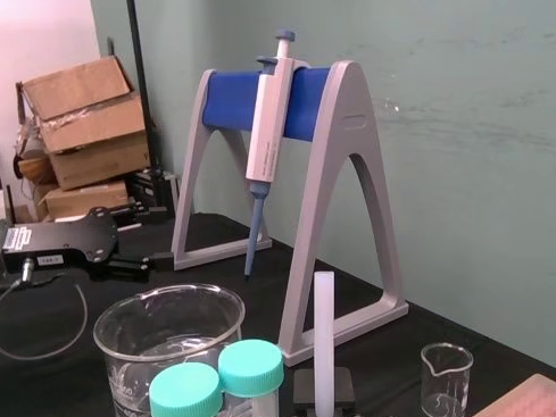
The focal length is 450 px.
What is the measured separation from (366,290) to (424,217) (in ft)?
1.026

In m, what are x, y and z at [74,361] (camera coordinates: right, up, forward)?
(-0.203, -0.153, 0.447)

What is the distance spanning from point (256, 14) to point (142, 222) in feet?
2.719

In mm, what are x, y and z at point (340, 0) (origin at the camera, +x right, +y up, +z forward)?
(124, 411, 891)

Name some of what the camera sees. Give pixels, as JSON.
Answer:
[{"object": "rod", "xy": [325, 353]}]

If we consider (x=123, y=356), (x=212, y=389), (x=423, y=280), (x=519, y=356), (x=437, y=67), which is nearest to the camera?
(x=212, y=389)

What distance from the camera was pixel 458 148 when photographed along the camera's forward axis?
0.729m

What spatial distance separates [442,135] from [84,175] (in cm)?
149.8

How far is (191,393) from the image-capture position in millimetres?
208

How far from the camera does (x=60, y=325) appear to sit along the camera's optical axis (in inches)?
20.40

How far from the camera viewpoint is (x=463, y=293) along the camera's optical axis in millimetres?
780

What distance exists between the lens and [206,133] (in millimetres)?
624

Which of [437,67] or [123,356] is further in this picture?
[437,67]

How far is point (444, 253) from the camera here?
79.8 cm

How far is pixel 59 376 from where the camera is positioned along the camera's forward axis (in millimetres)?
424

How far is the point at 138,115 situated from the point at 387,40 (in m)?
1.265

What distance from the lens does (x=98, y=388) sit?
15.98 inches

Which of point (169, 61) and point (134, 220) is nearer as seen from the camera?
point (134, 220)
